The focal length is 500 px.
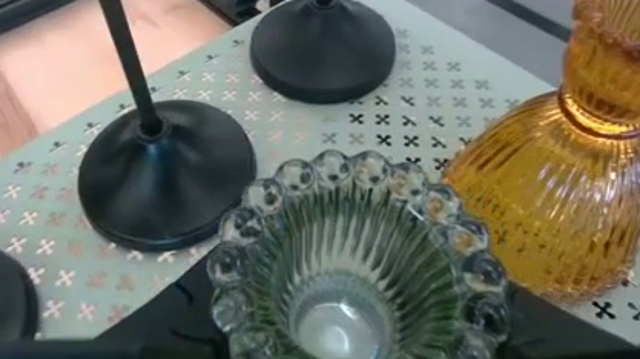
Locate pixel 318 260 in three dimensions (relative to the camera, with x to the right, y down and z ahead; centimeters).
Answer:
(0.0, 1.3, 8.2)

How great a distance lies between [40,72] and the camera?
1.367 feet

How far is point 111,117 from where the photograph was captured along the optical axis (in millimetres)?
212

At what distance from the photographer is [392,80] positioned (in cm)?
22.5

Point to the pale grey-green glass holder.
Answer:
(352, 286)

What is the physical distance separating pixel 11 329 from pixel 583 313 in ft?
0.59

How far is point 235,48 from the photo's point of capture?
23.7 centimetres

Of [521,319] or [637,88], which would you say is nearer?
[521,319]

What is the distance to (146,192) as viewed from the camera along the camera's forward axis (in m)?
0.17

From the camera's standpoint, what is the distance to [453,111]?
0.21 m

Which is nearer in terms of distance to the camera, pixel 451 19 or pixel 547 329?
pixel 547 329

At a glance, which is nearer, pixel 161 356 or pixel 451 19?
pixel 161 356

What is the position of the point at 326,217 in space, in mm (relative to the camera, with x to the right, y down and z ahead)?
(1, 6, 81)

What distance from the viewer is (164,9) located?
1.532 feet

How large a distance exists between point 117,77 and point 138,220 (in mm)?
291

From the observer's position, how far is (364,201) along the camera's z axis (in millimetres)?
81

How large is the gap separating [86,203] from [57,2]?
38.1 centimetres
